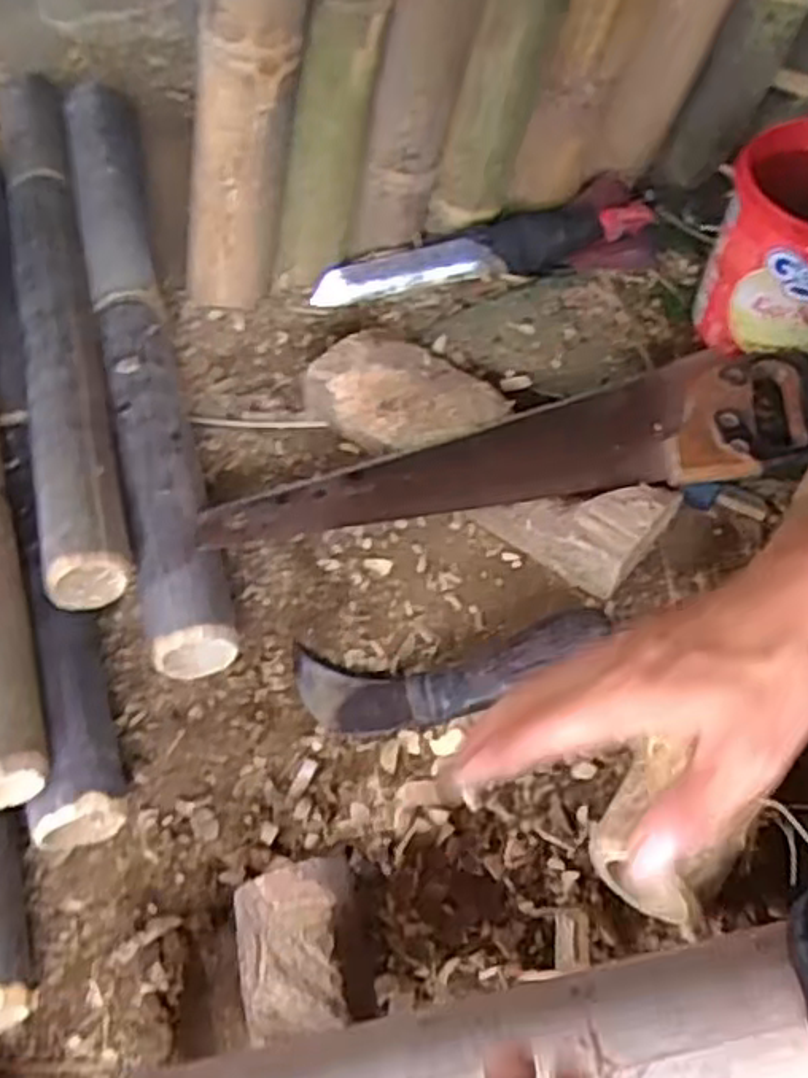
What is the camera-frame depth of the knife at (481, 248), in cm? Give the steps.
Opposite edges: (319, 279), (651, 223)
Real span parallel to the image plane ≈ 31.3 cm
Span in pixels = √((651 − 319)² + (279 − 223)²) = 337 px
Focal length ≈ 950 px
Depth = focal length × real span ÷ span in pixels = 950 × 31.3 ÷ 337 = 88.2 cm
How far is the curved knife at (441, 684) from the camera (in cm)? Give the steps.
Opposite edges: (294, 674), (610, 631)
Real span parallel to the image plane ≈ 22.1 cm
Span in pixels = √((610 − 294)² + (674 − 631)²) = 319 px
Depth = focal length × real span ÷ span in pixels = 950 × 22.1 ÷ 319 = 65.8 cm
